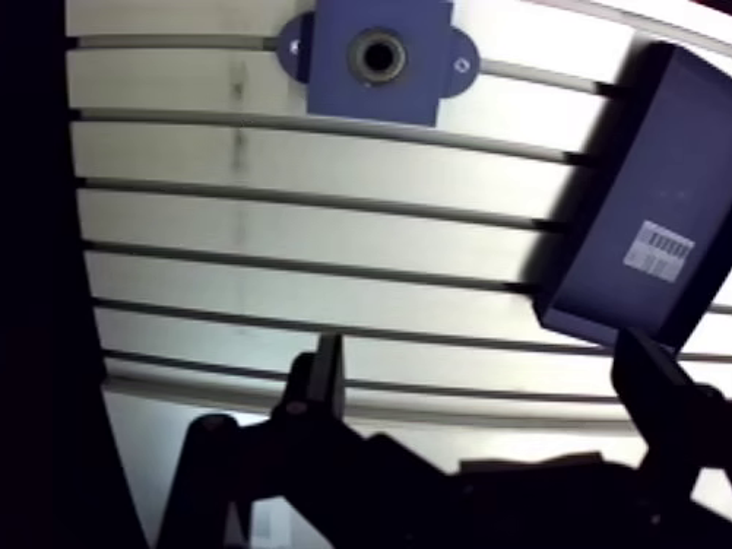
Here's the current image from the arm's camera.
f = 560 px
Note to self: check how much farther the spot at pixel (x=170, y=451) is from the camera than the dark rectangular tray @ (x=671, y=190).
approximately 12.4 cm
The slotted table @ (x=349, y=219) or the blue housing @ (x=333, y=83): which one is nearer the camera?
the blue housing
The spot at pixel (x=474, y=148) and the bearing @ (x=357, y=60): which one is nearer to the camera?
the bearing @ (x=357, y=60)
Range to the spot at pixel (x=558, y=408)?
approximately 44.8 cm
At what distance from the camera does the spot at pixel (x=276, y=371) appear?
approximately 43.1 cm
